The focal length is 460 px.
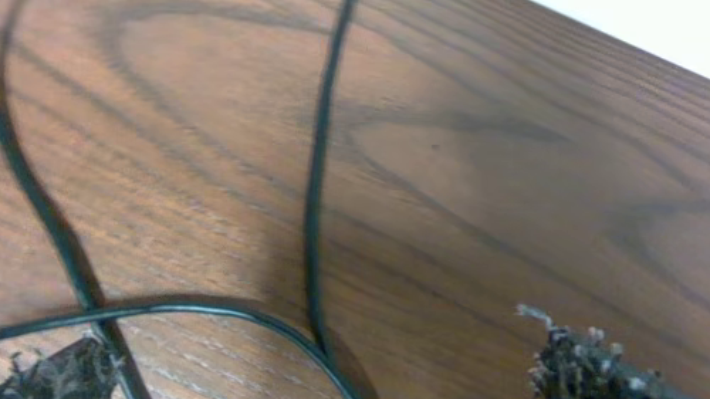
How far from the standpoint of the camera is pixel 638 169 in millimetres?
222

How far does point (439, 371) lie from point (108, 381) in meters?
0.13

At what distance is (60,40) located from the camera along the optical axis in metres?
0.19

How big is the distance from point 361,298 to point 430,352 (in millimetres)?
34

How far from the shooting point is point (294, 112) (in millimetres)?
200

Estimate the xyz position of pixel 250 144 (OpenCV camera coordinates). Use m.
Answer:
(-0.044, -0.023, 0.192)

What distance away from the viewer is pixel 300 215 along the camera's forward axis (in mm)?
186

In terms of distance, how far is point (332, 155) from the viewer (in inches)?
7.76

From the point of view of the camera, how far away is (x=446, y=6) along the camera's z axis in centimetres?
23.1

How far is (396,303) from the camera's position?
7.19 inches

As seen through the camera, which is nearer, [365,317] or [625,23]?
[365,317]

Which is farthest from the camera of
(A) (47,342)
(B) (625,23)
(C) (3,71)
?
(B) (625,23)

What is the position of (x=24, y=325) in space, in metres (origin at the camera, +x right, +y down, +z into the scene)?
(-0.119, 0.046, 0.154)

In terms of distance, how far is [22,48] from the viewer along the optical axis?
0.612 feet

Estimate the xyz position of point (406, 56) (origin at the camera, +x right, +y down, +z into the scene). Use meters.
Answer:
(0.023, -0.066, 0.219)

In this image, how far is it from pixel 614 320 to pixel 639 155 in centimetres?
7.9

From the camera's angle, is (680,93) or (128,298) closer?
(128,298)

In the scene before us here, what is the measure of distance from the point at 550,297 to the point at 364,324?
0.08 metres

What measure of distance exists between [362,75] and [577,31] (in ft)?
0.37

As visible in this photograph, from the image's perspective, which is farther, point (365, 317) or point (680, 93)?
point (680, 93)

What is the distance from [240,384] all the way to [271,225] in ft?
0.20

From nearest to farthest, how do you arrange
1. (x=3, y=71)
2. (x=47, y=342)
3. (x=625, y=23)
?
(x=47, y=342) → (x=3, y=71) → (x=625, y=23)

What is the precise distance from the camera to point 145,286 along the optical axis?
0.17m
